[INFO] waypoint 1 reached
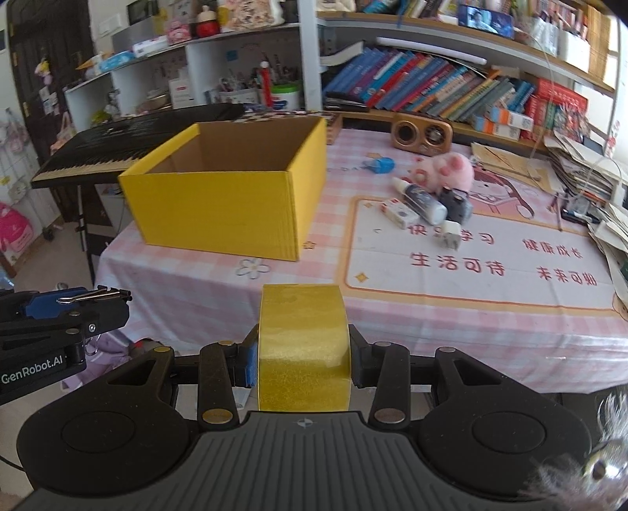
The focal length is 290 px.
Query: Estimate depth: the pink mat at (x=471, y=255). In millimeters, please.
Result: 349mm
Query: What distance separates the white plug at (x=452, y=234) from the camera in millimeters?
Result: 345mm
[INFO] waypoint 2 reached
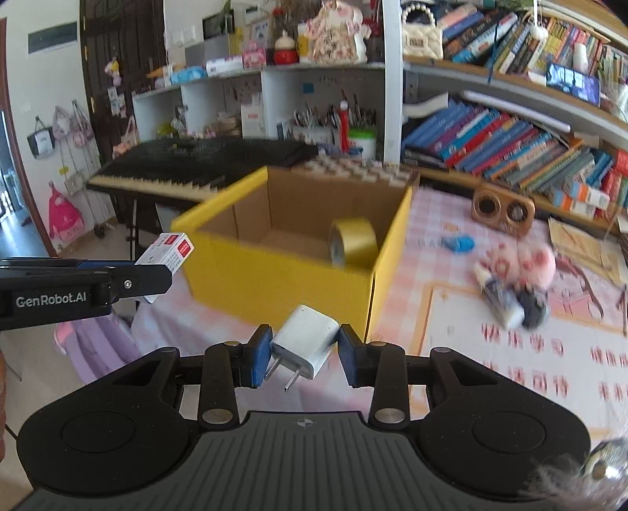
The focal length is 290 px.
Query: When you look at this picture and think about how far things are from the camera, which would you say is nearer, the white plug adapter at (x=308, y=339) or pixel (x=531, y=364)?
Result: the white plug adapter at (x=308, y=339)
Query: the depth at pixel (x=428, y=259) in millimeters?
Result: 442mm
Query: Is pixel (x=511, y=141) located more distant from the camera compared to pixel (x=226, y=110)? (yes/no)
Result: no
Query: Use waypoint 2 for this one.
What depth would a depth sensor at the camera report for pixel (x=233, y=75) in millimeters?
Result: 850mm
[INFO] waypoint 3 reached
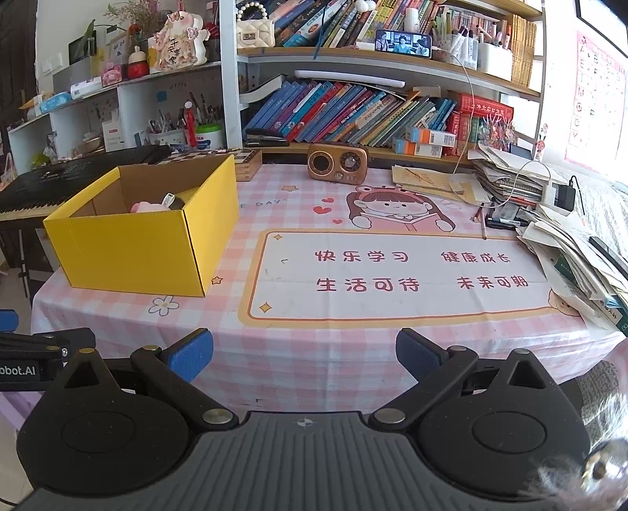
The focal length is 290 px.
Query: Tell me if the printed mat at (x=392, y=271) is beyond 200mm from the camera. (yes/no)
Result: yes
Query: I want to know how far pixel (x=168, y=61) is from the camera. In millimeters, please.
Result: 609mm
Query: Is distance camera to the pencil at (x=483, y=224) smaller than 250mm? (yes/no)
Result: no
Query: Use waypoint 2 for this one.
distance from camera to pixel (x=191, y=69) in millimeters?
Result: 917mm
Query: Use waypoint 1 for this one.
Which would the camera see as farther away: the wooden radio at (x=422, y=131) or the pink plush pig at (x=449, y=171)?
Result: the wooden radio
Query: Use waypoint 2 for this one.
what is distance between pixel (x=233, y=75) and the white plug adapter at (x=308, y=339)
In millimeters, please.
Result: 1021mm
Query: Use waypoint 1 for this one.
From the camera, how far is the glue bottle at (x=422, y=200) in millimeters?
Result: 399mm
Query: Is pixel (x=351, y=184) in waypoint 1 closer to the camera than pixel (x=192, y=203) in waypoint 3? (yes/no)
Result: no
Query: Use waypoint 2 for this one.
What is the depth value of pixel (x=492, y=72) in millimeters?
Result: 453mm
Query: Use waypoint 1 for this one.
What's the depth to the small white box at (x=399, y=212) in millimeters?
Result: 401mm
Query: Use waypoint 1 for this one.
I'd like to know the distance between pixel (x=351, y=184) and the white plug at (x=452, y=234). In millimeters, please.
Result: 210mm
